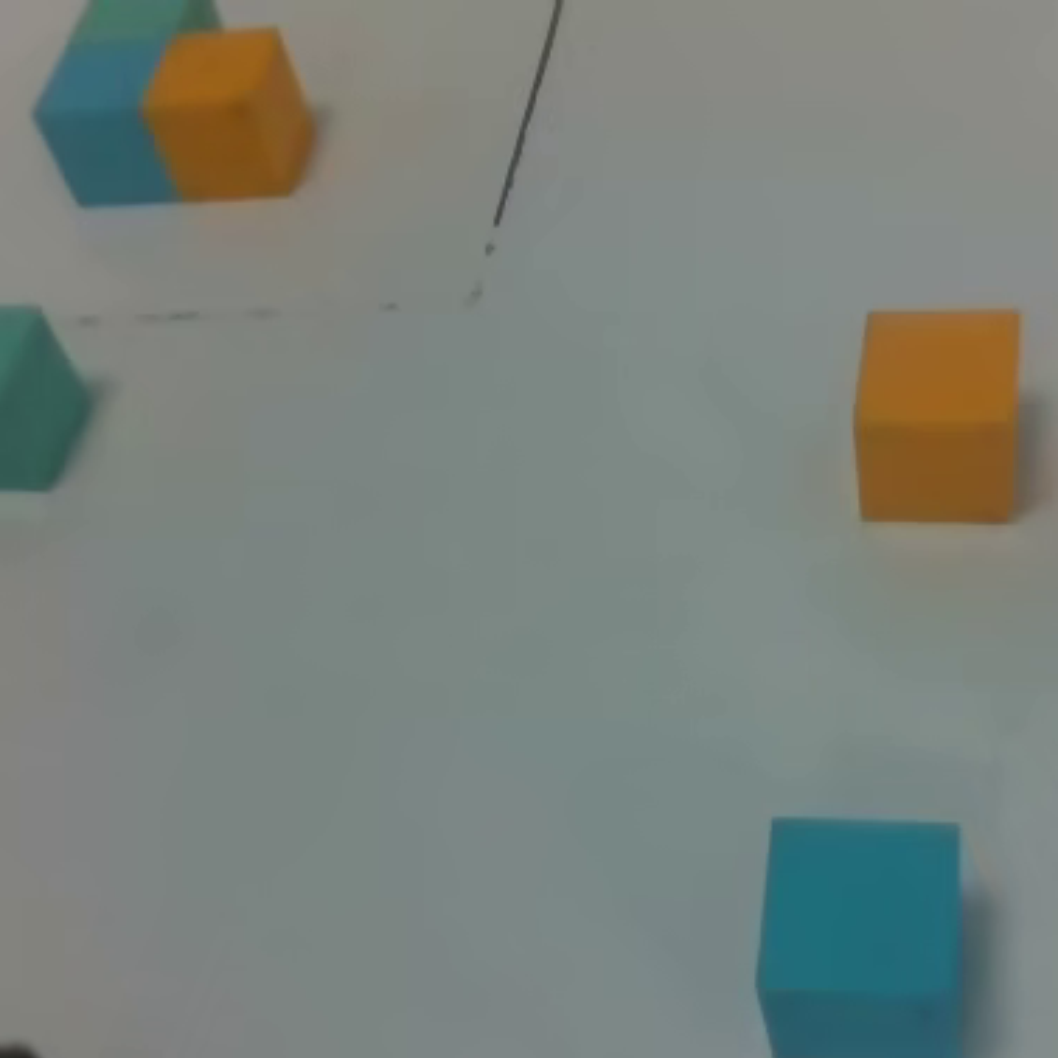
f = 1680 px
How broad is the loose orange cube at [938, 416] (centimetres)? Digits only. 4.1
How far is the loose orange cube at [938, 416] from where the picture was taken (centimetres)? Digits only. 43.3
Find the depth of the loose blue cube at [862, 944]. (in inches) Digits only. 13.9
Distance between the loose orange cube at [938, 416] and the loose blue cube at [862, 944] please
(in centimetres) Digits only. 15.0
